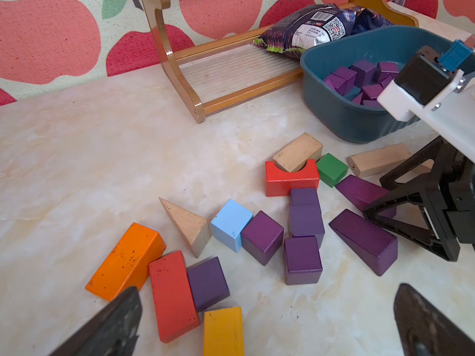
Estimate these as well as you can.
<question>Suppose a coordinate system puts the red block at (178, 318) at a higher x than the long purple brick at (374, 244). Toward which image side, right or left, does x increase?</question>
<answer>left</answer>
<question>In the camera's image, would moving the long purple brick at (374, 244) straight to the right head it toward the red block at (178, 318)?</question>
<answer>no</answer>
